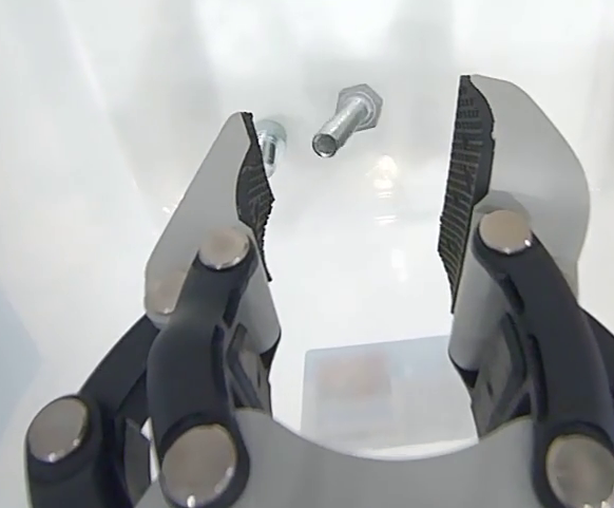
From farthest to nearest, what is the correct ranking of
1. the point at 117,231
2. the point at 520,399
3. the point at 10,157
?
the point at 117,231 → the point at 10,157 → the point at 520,399

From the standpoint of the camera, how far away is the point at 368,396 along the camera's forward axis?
148 mm

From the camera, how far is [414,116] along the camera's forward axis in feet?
0.538

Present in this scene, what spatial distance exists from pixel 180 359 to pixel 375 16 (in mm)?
109

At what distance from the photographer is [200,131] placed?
170mm

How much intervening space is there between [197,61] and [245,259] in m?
0.087

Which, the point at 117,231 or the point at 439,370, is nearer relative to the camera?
the point at 439,370

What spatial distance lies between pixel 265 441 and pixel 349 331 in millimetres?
170

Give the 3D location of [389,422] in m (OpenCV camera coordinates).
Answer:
(0.020, 0.043, 0.143)

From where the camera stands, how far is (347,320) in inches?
9.20

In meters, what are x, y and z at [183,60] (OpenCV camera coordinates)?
(-0.040, -0.057, 0.153)

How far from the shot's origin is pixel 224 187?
10.6 centimetres

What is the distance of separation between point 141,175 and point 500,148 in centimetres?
12.8

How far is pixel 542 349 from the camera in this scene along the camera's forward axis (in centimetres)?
7.1

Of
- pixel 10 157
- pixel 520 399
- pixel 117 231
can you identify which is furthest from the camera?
pixel 117 231

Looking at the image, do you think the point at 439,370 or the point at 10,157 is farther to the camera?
the point at 10,157

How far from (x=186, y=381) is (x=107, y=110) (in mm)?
117

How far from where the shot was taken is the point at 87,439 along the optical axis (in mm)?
79

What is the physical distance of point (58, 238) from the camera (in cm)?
20.0

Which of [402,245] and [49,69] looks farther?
[402,245]

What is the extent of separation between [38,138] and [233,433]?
0.141m

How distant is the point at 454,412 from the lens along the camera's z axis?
142 millimetres

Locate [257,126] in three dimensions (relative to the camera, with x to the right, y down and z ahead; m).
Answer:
(-0.018, -0.040, 0.166)
